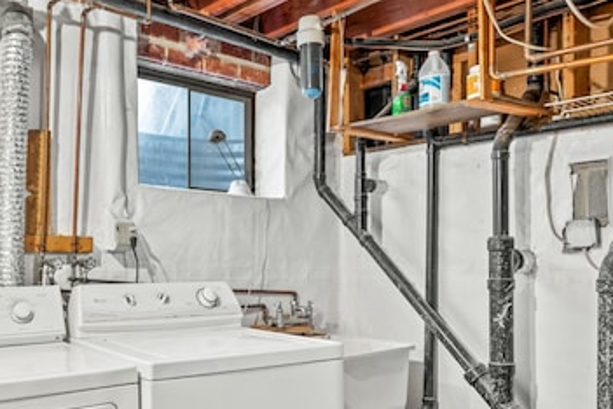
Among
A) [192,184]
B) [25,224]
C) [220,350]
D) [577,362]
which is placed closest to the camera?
[220,350]

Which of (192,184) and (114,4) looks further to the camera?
(192,184)

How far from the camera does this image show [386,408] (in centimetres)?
262

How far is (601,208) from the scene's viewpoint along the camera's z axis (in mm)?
2579

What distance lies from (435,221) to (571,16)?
985 mm

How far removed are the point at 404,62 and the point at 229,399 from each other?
77.6 inches

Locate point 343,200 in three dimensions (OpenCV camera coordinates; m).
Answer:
(0.19, -0.02, 3.43)

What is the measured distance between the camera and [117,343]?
1.92 m

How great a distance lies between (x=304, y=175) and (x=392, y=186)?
449mm

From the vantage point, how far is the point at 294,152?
3.28 meters

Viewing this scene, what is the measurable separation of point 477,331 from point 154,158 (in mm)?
1713

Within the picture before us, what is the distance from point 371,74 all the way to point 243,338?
6.11 ft

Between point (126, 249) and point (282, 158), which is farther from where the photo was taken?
point (282, 158)

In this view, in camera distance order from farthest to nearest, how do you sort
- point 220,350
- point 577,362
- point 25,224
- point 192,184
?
point 192,184 > point 577,362 > point 25,224 > point 220,350

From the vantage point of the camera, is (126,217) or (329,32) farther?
(329,32)

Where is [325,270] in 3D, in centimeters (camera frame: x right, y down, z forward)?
(10, 36, 335)

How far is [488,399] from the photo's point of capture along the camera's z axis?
260 cm

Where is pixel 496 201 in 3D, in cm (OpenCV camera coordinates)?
(77, 0, 271)

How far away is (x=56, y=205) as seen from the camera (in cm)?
229

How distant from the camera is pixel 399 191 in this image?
322 cm

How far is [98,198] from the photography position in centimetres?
243

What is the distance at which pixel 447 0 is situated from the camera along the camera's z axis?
9.45ft

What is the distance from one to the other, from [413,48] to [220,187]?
114cm
